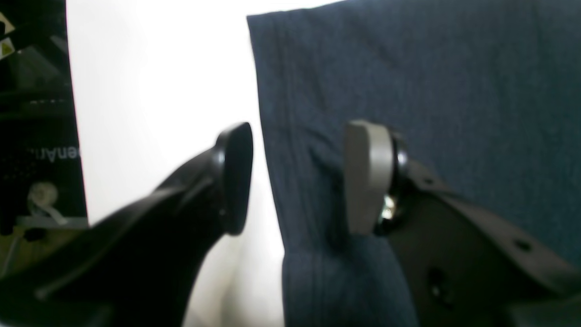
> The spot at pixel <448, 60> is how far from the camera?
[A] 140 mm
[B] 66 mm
A
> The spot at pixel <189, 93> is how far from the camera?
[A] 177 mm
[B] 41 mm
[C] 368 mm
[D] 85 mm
A
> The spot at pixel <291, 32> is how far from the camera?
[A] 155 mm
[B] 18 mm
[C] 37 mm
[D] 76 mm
A
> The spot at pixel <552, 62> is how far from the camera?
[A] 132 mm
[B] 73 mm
A
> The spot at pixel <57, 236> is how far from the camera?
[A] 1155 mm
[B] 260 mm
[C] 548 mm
A
